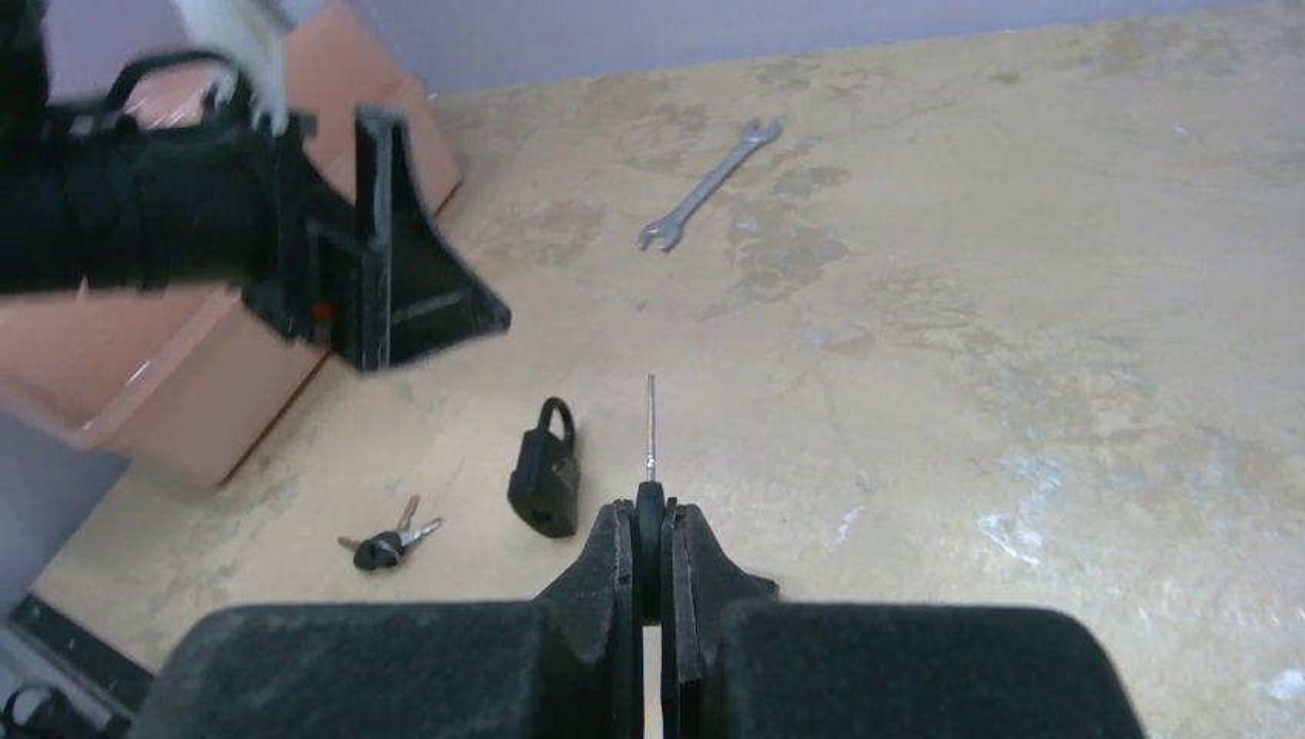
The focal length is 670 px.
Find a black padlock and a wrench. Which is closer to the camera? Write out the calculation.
Black padlock: at (545, 476), depth ~ 40.0 cm
Wrench: at (664, 230), depth ~ 56.0 cm
Comparison: 40.0 < 56.0
Answer: black padlock
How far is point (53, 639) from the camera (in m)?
0.534
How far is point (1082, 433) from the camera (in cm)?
35.5
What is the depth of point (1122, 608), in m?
0.305
